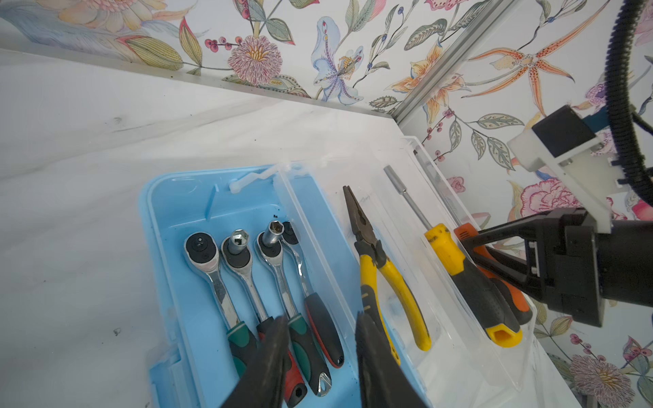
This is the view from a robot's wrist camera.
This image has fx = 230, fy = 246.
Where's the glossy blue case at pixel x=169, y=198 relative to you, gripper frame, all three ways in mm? left 123 millimetres, then up 4 millimetres, then forward 107 millimetres
